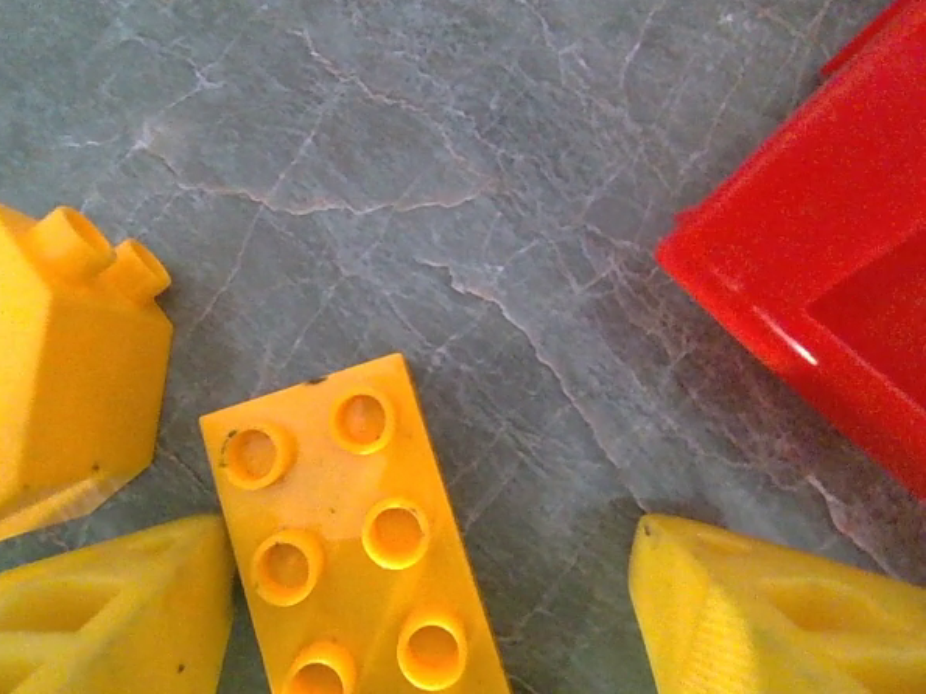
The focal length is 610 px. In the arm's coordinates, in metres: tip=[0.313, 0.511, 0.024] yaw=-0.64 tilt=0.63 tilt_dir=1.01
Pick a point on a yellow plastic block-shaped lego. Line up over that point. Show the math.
Yellow plastic block-shaped lego: at (357, 576)
Spot straight below the gripper: (436, 544)
Error right in the image ≈ -0.010 m
Error up in the image ≈ -0.003 m
Image right, in the arm's axes = (cos(yaw), sin(yaw)) = (cos(-0.64), sin(-0.64)) = (0.802, -0.597)
Image up, in the arm's axes = (-sin(yaw), cos(yaw)) = (0.597, 0.802)
Move = error right * image right + error up * image up = -0.010 * (0.802, -0.597) + (-0.003) * (0.597, 0.802) = (-0.010, 0.004) m
Goal = tip + move = (0.313, 0.511) + (-0.010, 0.004) = (0.303, 0.515) m
Distance to move = sqrt((-0.010)^2 + 0.004^2) = 0.011 m
Lined up to begin with (within 0.02 m)? 0.011 < 0.02, so yes
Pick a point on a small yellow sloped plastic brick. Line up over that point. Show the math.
Small yellow sloped plastic brick: at (52, 335)
Spot straight below the gripper: (436, 544)
Error right in the image ≈ -0.043 m
Error up in the image ≈ 0.028 m
Image right, in the arm's axes = (cos(yaw), sin(yaw)) = (cos(-0.64), sin(-0.64)) = (0.802, -0.597)
Image up, in the arm's axes = (-sin(yaw), cos(yaw)) = (0.597, 0.802)
Move = error right * image right + error up * image up = -0.043 * (0.802, -0.597) + 0.028 * (0.597, 0.802) = (-0.018, 0.048) m
Goal = tip + move = (0.313, 0.511) + (-0.018, 0.048) = (0.295, 0.559) m
Distance to move = sqrt((-0.018)^2 + 0.048^2) = 0.051 m
Lined up to begin with (within 0.02 m)? 0.051 >= 0.02, so no
